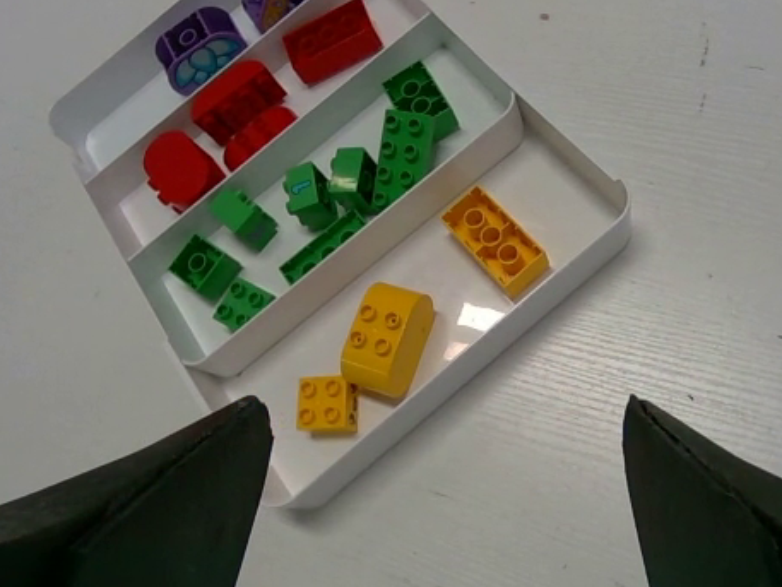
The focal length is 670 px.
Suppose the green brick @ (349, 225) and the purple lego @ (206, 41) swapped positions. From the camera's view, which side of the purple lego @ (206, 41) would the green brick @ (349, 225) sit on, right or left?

left

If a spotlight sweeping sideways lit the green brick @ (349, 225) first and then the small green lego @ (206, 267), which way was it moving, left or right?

left

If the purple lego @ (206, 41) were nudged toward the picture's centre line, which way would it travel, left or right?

right

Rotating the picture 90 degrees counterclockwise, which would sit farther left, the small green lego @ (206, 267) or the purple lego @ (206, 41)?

the purple lego

